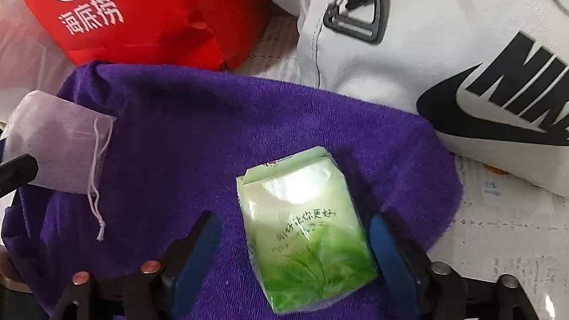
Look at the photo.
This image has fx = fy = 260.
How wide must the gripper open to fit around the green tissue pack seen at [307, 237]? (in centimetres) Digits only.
5.7
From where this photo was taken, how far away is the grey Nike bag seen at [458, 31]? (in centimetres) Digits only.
9.3
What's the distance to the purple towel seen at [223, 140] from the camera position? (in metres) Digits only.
0.171
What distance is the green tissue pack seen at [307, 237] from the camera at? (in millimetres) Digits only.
119
